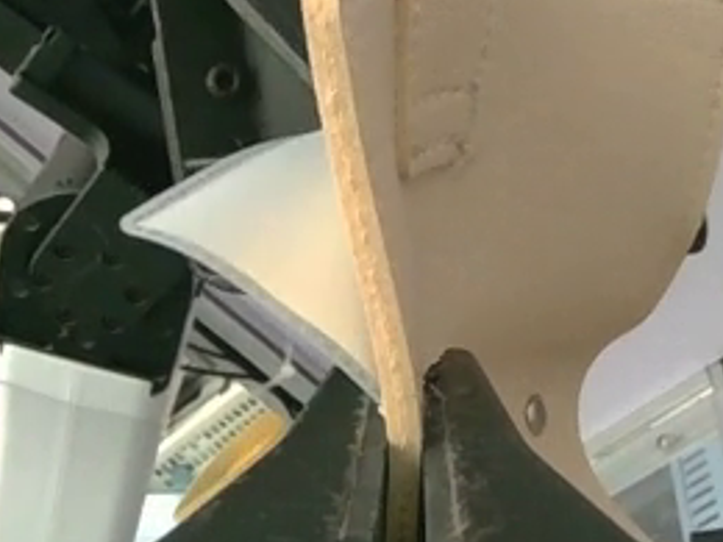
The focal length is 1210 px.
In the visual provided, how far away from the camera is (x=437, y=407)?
119 mm

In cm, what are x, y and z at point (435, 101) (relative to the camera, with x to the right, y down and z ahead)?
(0.9, -1.9, 13.6)

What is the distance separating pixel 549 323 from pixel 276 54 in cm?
9.2

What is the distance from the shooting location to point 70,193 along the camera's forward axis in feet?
1.089

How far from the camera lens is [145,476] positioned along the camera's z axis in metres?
0.399

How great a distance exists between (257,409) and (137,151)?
66.5 cm

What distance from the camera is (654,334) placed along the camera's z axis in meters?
0.780

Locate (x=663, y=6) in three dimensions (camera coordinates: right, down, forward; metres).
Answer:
(0.039, -0.034, 0.153)

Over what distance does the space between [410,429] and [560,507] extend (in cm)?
2.5

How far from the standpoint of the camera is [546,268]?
155 millimetres

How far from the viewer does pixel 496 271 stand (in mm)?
150

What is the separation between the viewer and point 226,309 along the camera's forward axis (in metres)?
0.777

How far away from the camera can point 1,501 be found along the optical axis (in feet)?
1.314

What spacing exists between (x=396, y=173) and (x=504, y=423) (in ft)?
0.112

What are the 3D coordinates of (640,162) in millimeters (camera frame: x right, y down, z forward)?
(38, -15, 159)

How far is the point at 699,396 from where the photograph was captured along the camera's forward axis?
0.777 m
